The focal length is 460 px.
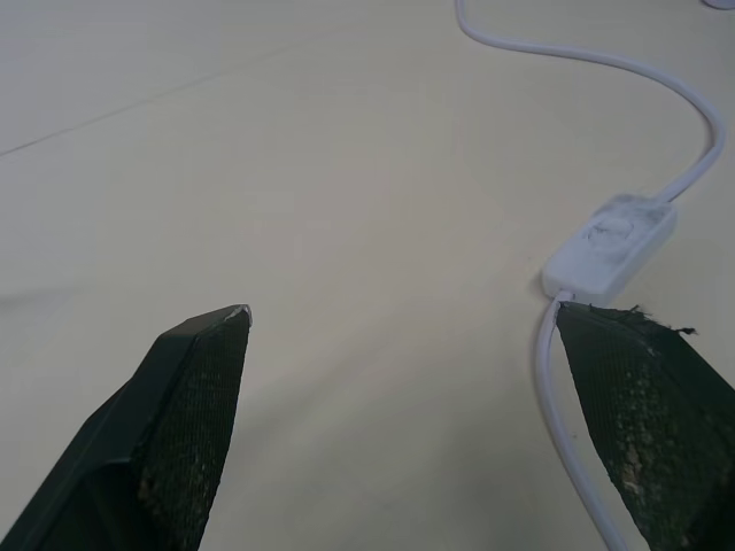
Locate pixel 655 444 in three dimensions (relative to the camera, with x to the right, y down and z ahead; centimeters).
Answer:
(4.4, 2.6, 6.8)

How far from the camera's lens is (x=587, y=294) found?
162 millimetres

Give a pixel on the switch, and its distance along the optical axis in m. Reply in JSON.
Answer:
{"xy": [610, 245], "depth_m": 0.171}

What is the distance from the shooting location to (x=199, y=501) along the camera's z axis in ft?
0.233

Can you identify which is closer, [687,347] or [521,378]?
[687,347]

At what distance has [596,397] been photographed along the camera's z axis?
0.278ft

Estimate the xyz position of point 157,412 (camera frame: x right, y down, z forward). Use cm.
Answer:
(-2.8, 1.8, 6.1)

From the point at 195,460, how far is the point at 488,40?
31.3 centimetres

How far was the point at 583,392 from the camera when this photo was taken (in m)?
0.090

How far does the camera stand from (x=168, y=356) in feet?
0.230

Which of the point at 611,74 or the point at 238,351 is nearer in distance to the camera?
the point at 238,351

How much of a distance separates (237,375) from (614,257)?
5.62 inches

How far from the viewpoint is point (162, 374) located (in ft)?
0.218

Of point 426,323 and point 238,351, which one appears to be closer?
point 238,351

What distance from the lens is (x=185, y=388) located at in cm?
6.7

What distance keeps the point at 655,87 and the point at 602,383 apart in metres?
0.248

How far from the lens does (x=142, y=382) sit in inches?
2.58
